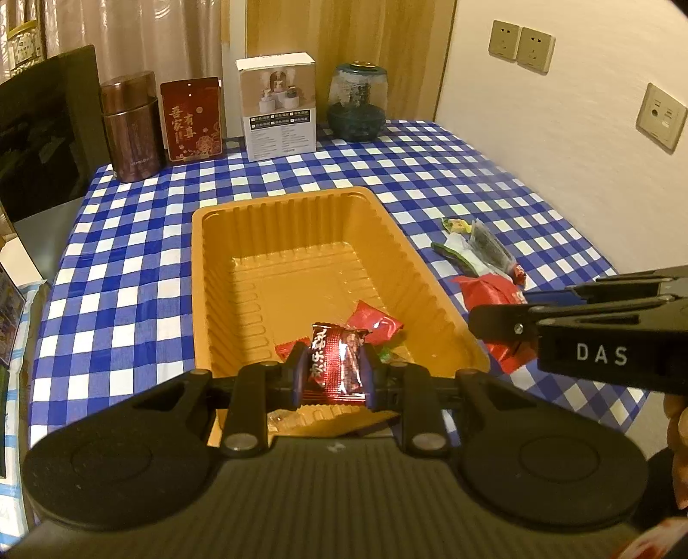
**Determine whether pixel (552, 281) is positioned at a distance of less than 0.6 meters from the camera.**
Yes.

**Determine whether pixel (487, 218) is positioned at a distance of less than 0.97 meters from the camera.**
Yes.

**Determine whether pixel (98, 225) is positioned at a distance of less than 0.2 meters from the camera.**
No.

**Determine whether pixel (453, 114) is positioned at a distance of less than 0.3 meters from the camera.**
No.

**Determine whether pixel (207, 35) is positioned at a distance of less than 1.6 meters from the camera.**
Yes.

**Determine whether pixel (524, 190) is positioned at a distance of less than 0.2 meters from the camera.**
No.

